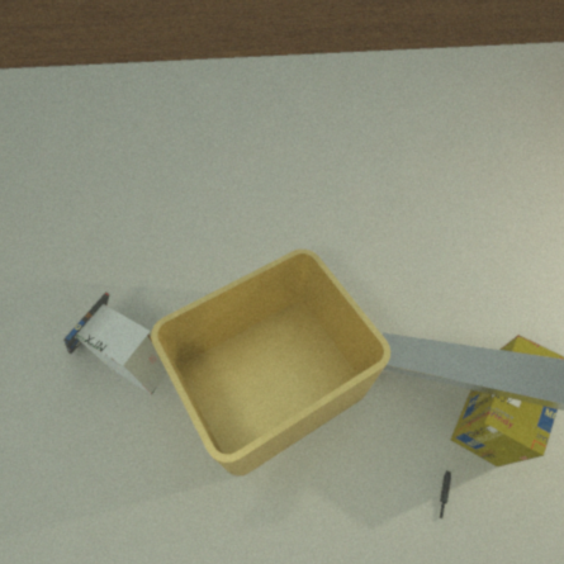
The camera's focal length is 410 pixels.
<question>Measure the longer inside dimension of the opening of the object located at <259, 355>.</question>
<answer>20.2 centimetres</answer>
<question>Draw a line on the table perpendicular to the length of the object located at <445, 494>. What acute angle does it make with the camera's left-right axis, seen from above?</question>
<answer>19°</answer>
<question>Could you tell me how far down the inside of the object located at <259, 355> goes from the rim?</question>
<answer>12.5 centimetres</answer>
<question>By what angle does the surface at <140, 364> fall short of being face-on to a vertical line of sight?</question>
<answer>90°</answer>
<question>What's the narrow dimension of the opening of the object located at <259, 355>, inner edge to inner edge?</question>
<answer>16.0 centimetres</answer>
